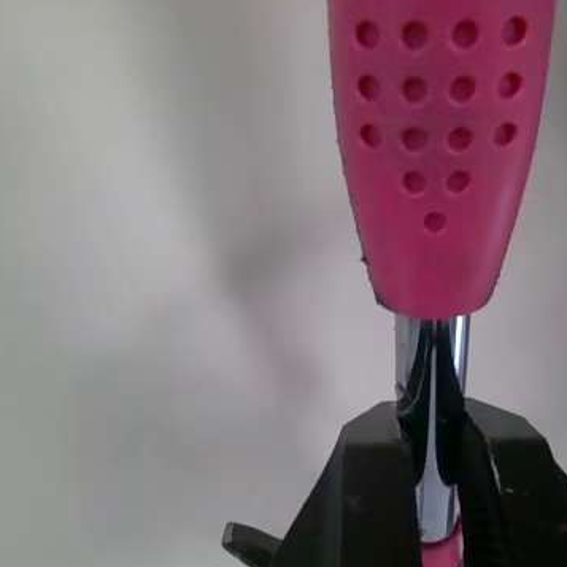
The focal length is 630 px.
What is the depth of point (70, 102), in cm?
9.3
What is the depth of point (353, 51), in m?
0.061
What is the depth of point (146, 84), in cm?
9.4
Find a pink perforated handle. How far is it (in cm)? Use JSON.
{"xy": [439, 67], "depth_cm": 6.1}
